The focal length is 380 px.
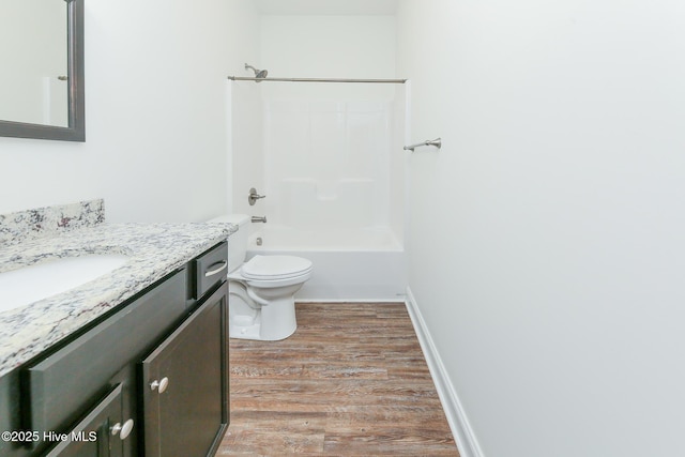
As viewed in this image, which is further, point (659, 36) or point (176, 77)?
point (176, 77)

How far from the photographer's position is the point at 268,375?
1.94 metres

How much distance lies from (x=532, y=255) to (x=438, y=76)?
1315mm

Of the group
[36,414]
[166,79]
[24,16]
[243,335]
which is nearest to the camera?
[36,414]

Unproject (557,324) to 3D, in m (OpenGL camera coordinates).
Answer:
(0.45, -0.20, -0.79)

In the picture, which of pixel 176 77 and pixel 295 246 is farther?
pixel 295 246

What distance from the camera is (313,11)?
352 centimetres

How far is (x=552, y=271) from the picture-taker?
0.81 m

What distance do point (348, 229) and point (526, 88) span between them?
2875 mm

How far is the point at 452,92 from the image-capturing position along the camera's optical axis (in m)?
1.64

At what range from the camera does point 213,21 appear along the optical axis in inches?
94.4

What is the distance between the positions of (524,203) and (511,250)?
15 centimetres

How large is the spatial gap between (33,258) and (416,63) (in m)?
2.39

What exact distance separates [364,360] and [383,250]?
1.03 meters

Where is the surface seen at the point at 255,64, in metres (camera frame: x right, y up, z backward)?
(-0.80, 1.51, -3.49)

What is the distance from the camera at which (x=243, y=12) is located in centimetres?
304

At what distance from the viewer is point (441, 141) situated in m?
1.83

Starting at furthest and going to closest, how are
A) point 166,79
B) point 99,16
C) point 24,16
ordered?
point 166,79, point 99,16, point 24,16

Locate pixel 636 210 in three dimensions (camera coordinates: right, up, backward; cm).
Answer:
(44, 3, -57)

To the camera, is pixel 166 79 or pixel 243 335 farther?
pixel 243 335

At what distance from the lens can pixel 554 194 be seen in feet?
2.62

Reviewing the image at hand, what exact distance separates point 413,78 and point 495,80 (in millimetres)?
1694

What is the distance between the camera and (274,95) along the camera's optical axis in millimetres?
3684
